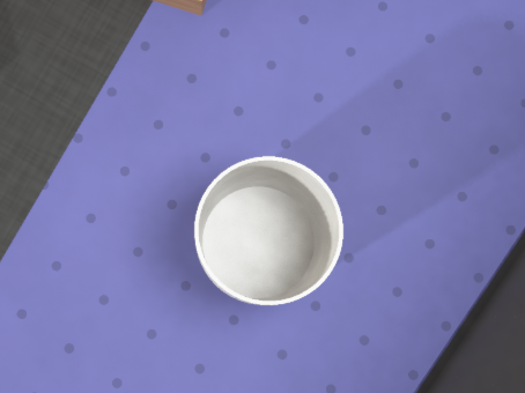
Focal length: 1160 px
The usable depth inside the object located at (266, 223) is 13 centimeters.
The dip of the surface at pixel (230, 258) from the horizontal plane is 0°.
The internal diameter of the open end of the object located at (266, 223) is 9 centimeters.
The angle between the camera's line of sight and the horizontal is 83°.
